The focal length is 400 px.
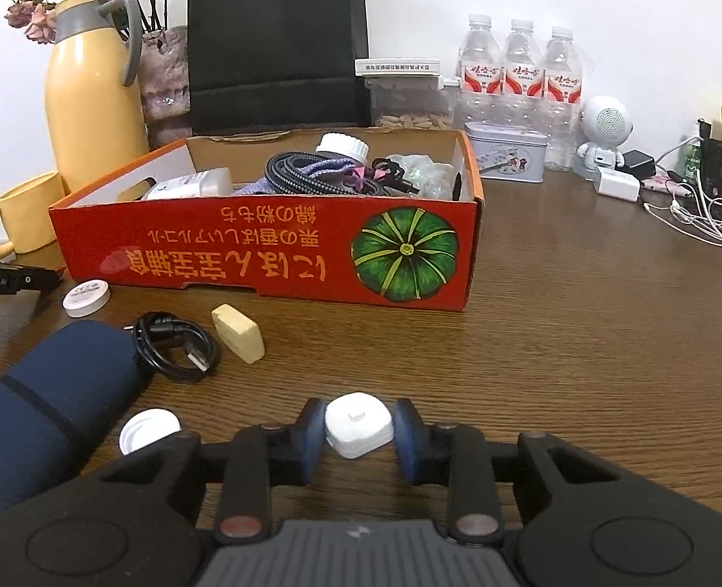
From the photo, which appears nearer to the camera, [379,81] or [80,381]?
[80,381]

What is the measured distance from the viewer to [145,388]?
185mm

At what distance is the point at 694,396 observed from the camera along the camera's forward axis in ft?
0.53

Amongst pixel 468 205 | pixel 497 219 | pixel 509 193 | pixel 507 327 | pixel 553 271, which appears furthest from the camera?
pixel 509 193

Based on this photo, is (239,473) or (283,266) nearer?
(239,473)

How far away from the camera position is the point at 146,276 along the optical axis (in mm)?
264

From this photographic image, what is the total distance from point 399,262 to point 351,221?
0.114 ft

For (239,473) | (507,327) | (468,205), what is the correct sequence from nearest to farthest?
(239,473), (468,205), (507,327)

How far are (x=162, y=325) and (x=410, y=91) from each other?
396 millimetres

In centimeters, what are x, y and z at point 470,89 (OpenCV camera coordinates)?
(15.1, -28.2, 49.3)

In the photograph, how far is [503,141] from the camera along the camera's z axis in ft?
1.47

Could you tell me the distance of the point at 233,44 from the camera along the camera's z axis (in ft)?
1.51

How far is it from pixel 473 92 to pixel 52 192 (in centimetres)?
56.0

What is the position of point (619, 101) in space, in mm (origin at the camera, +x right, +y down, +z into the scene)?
(406, -308, 488)

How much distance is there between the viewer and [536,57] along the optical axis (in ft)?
1.52

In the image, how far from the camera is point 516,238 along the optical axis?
32.6 centimetres

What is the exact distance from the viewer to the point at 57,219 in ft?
0.82

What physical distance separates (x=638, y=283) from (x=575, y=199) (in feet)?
0.64

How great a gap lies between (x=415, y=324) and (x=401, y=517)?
0.382ft

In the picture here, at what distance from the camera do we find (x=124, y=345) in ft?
0.60

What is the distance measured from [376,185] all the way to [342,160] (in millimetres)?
32

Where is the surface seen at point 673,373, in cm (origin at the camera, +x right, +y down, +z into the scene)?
(18.0, 4.4, 17.8)

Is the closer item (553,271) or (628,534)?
(628,534)
